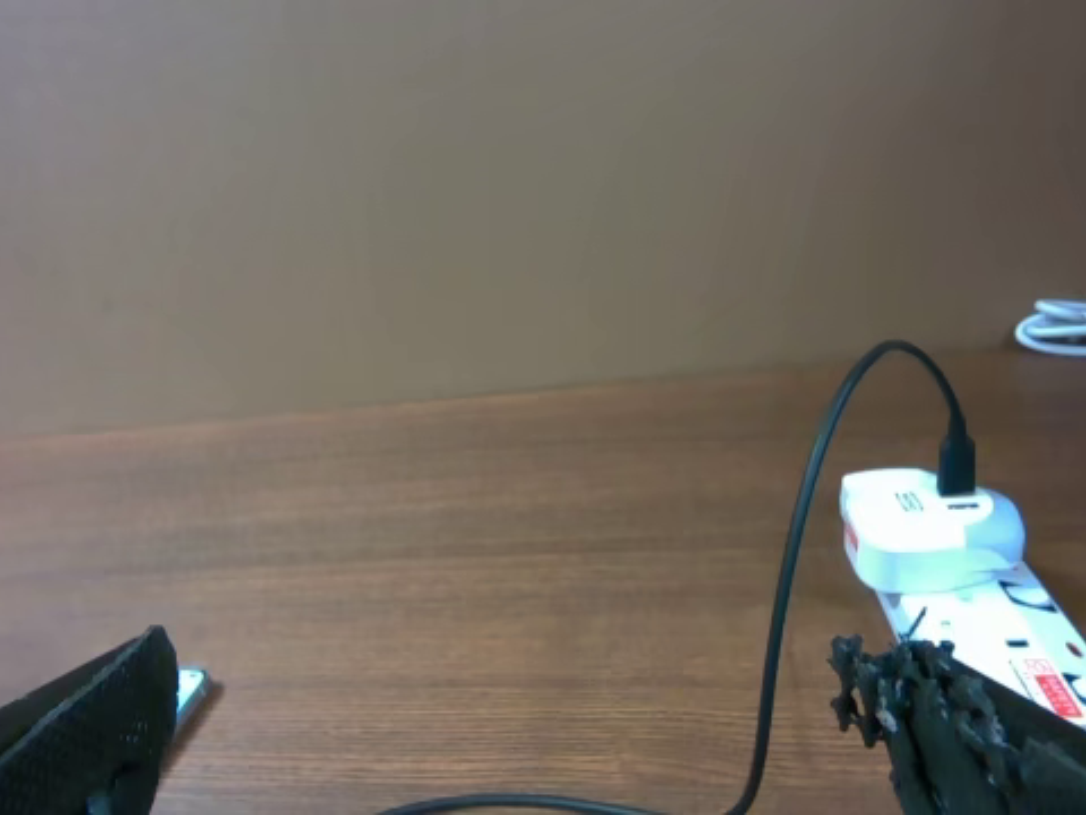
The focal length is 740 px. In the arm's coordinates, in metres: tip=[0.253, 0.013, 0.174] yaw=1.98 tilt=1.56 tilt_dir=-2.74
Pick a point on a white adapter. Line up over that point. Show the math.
White adapter: at (933, 542)
Spot straight below the gripper: below the image
Offset right in the image ≈ 0.152 m
Offset up in the image ≈ 0.184 m
Image right, in the arm's axes = (cos(yaw), sin(yaw)) = (cos(1.98), sin(1.98)) = (-0.398, 0.917)
Image up, in the arm's axes = (-sin(yaw), cos(yaw)) = (-0.917, -0.398)
Move = offset right · image right + offset up · image up = 0.152 · (-0.398, 0.917) + 0.184 · (-0.917, -0.398) = (-0.229, 0.066) m
New position = tip + move = (0.253, 0.013) + (-0.229, 0.066) = (0.024, 0.079) m
Distance to move = √((-0.229)² + 0.066²) = 0.238 m
Already lined up (within 0.02 m)? 0.238 ≥ 0.02, so no
